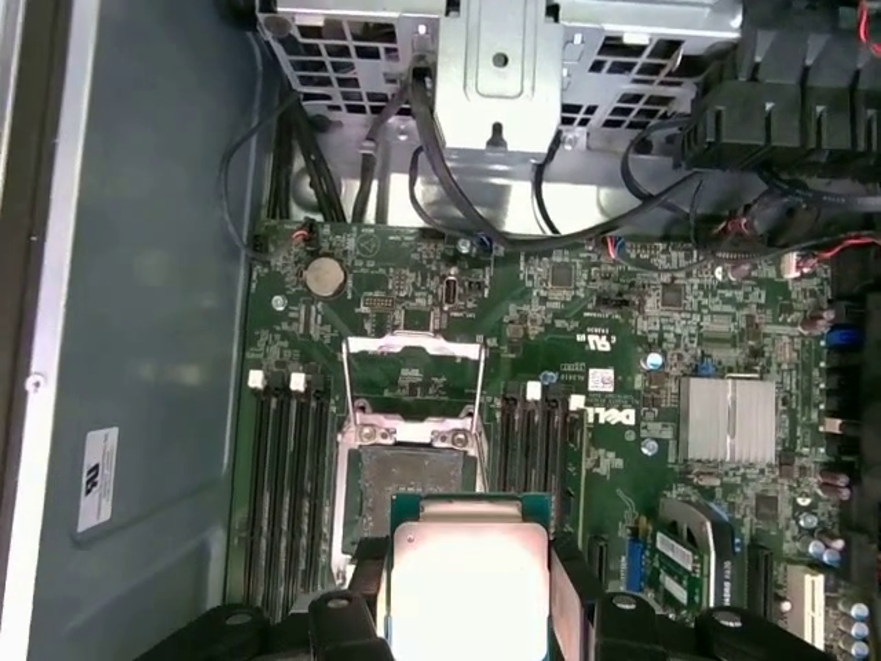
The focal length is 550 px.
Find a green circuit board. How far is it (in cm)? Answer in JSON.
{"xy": [576, 322], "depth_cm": 28.4}
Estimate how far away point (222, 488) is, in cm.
26.7
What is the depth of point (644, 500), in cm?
27.6
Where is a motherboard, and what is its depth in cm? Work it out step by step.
Position in the image: (643, 389)
Edge pixels: (239, 414), (824, 455)
Apparent span = √((824 − 239)² + (455 − 414)²) = 586 px
Physical span ≈ 30.1 cm
Distance = focal length × physical span ÷ apparent span = 550 × 30.1 ÷ 586 = 28.3 cm
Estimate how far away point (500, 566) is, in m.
0.146
